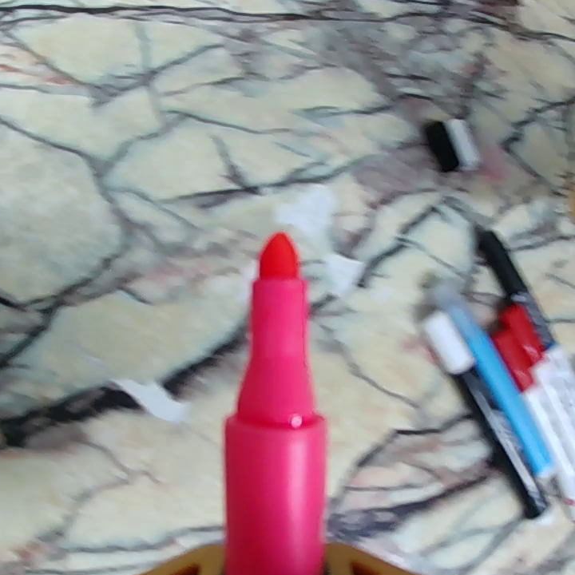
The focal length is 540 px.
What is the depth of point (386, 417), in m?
0.25
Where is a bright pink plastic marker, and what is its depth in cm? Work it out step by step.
Position in the image: (275, 406)
Edges: (226, 480), (324, 481)
Size in pixels = sqrt((324 - 226)**2 + (481 - 480)**2) = 98 px
Physical size ~ 1.4 cm
Distance = focal length * physical size / size in pixels = 540 * 1.4 / 98 = 7.7 cm
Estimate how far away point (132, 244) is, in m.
0.23
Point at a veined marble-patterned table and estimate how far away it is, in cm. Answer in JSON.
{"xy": [49, 110], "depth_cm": 23.6}
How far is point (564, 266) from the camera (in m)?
0.33
